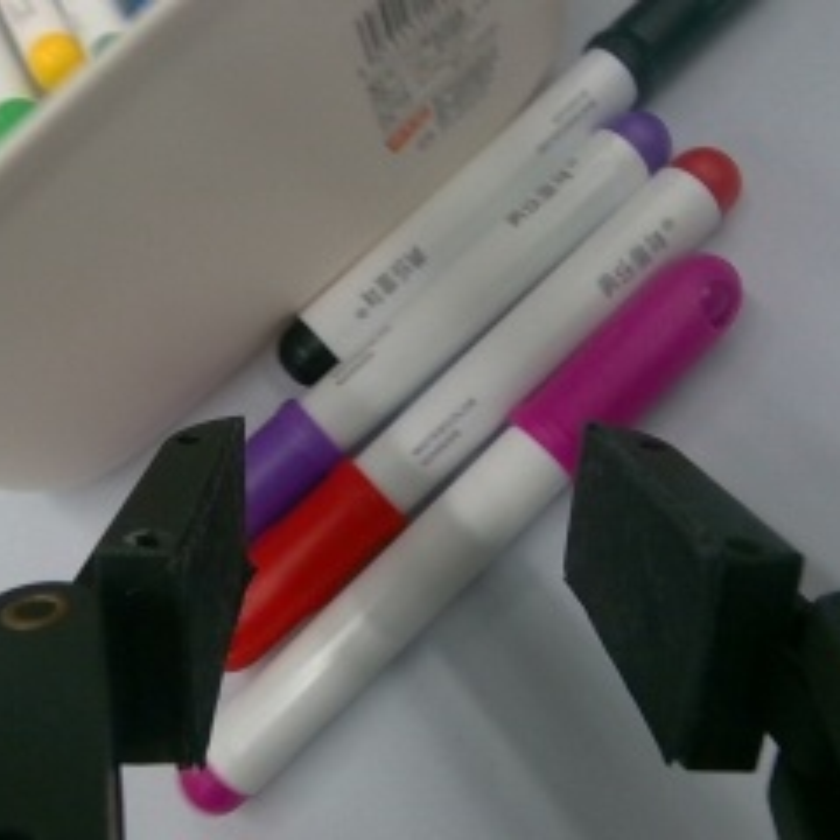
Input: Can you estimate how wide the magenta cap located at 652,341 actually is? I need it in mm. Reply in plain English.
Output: Roughly 15 millimeters.
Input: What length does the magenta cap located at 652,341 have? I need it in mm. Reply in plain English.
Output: Somewhere around 45 millimeters.
